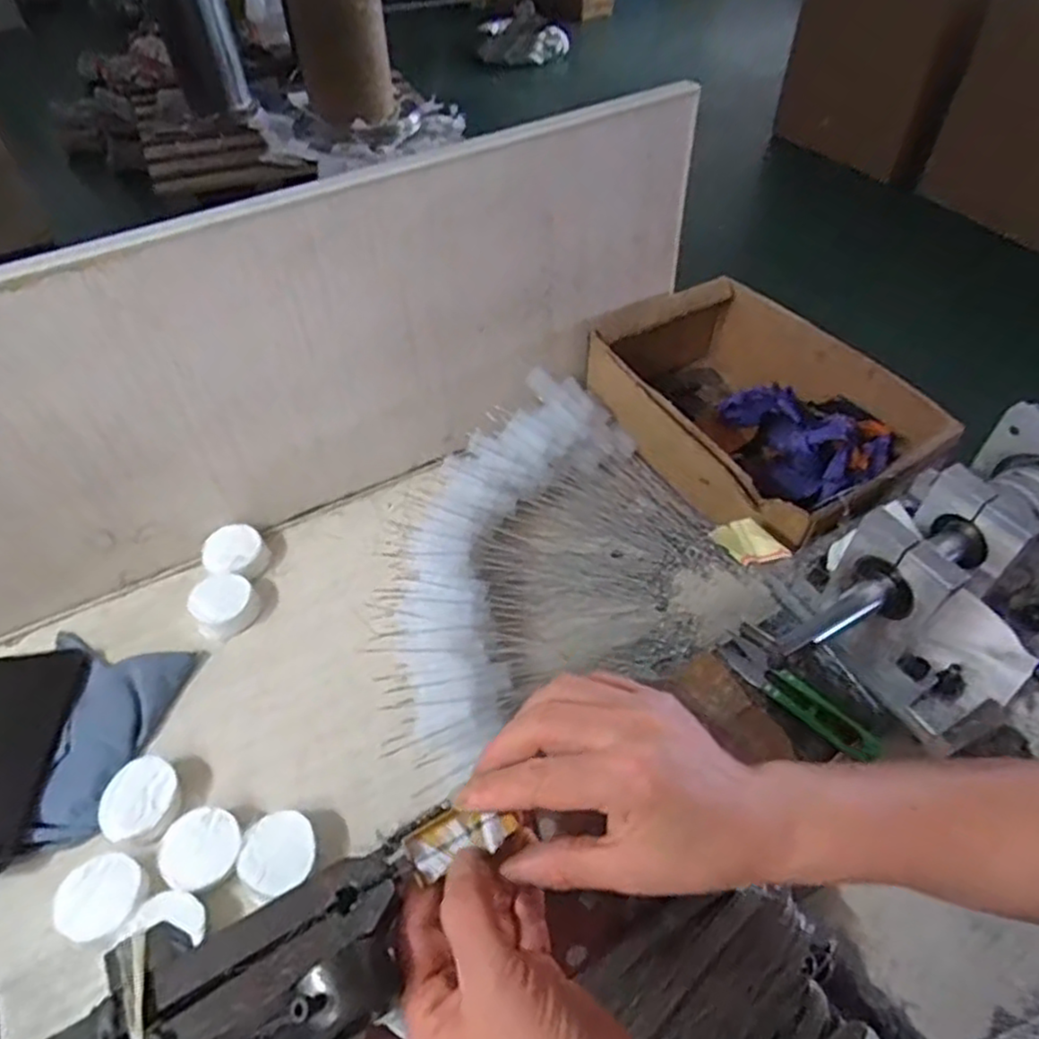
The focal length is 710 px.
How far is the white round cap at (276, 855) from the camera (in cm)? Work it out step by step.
Opposite edges: (275, 812), (275, 899)
Real size: about 5.5 cm
Size in pixels = 899 - 812 = 87 px
Depth = focal length * real size / size in pixels = 710 * 5.5 / 87 = 44.9 cm
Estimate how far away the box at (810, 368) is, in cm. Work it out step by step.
Opposite edges: (596, 322), (887, 496)
Real size: about 31.4 cm
Size in pixels = sqrt((887 - 596)^2 + (496 - 322)^2) = 339 px
Depth = focal length * real size / size in pixels = 710 * 31.4 / 339 = 65.8 cm
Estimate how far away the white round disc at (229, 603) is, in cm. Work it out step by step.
Opposite edges: (194, 621), (252, 586)
Real size: about 5.4 cm
Size in pixels = sqrt((252 - 194)^2 + (621 - 586)^2) = 68 px
Depth = focal length * real size / size in pixels = 710 * 5.4 / 68 = 56.4 cm
